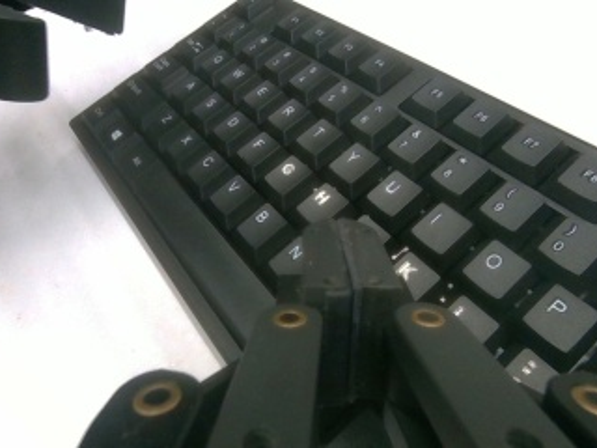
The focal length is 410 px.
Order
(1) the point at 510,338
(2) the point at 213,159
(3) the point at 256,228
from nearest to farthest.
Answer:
1. (1) the point at 510,338
2. (3) the point at 256,228
3. (2) the point at 213,159

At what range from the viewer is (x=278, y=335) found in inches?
2.49

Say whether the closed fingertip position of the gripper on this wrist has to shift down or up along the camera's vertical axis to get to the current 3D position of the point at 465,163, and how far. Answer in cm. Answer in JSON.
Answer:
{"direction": "up", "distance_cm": 2.6}

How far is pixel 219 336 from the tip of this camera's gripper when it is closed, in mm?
46

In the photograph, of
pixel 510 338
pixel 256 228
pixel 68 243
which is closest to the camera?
pixel 510 338

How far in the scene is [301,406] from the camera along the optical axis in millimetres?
49

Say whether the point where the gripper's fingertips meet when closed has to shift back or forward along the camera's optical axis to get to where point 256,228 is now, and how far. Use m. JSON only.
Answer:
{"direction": "forward", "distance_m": 0.023}

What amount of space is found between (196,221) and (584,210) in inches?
4.78

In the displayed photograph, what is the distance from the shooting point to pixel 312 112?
163 mm

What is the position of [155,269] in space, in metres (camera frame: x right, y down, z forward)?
(-0.056, 0.018, 0.160)

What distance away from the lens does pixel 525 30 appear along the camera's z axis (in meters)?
0.184

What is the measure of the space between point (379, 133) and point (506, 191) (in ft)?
0.151

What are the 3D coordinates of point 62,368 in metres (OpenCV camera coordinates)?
(-0.086, 0.053, 0.147)

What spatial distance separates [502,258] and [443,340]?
5.9 centimetres

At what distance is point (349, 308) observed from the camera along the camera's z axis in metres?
0.074

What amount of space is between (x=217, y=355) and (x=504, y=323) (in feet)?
0.291

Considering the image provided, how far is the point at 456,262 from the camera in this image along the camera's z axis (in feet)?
0.377

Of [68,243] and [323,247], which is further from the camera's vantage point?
[68,243]

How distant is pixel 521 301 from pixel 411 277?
28 millimetres

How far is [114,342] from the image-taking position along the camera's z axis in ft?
0.485

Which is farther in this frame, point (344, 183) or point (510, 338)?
point (344, 183)

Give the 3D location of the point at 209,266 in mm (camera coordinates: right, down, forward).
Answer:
(-29, 14, 135)

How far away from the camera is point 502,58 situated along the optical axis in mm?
178

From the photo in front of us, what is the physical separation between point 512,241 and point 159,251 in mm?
116

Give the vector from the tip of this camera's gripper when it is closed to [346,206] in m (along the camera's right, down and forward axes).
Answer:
(0.006, -0.012, 0.018)

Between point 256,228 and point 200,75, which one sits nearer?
point 256,228

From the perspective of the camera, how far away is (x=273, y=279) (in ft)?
0.414
